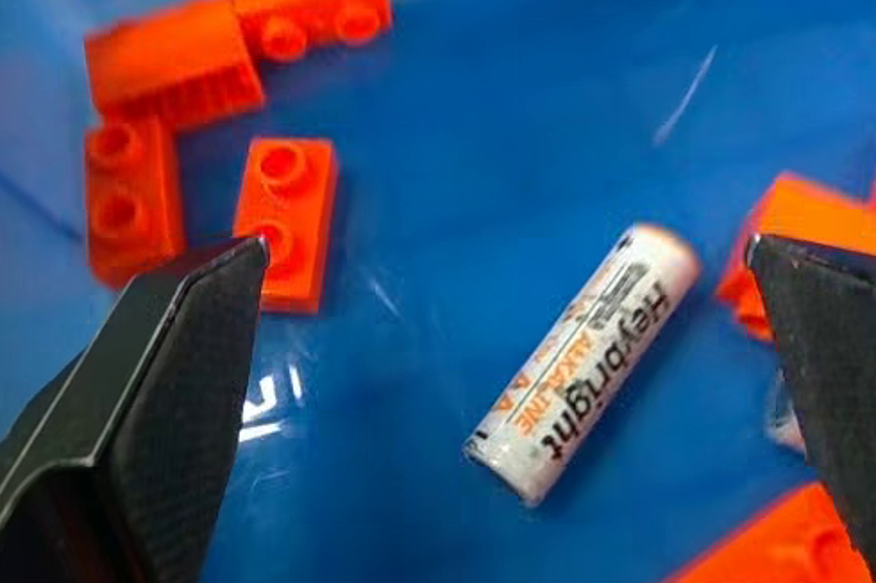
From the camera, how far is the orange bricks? 13 cm.
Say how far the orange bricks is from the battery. 6 cm.
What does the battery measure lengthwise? 5 cm.
